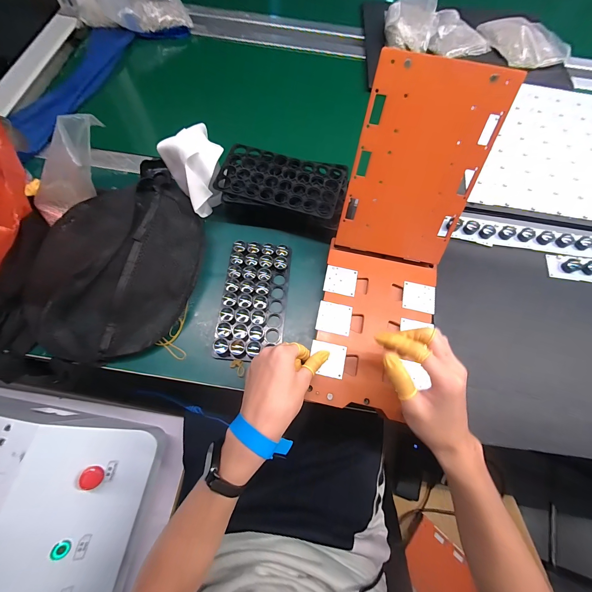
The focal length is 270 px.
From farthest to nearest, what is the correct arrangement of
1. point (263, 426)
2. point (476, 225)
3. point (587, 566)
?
point (587, 566) → point (476, 225) → point (263, 426)

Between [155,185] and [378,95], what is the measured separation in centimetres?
35.6

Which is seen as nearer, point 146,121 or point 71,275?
point 71,275

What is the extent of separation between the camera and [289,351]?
33.0 cm

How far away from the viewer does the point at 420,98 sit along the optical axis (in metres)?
0.319

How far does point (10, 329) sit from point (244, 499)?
0.454 meters

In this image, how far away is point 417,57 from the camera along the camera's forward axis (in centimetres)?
30.4

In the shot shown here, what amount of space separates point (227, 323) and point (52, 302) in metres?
0.239

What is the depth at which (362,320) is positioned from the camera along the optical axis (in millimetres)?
396

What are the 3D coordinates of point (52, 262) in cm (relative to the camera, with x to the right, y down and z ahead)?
(-36.4, -5.1, 40.7)

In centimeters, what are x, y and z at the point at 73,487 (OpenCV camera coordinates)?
(-31.3, 27.1, 38.5)

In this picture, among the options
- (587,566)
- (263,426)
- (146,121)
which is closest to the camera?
(263,426)

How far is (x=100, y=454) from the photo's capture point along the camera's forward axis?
16.30 inches

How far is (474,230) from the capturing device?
474 millimetres

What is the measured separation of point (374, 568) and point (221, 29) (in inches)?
45.69

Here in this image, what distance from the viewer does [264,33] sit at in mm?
693

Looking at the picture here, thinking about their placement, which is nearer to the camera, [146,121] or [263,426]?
[263,426]

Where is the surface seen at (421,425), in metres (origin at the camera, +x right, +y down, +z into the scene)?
(0.128, 0.132, 0.279)

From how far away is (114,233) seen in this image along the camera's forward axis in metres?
0.435

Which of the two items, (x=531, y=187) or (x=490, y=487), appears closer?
(x=490, y=487)

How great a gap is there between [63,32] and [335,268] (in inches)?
34.67

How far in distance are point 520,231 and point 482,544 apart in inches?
18.27

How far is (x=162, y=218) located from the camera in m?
0.428
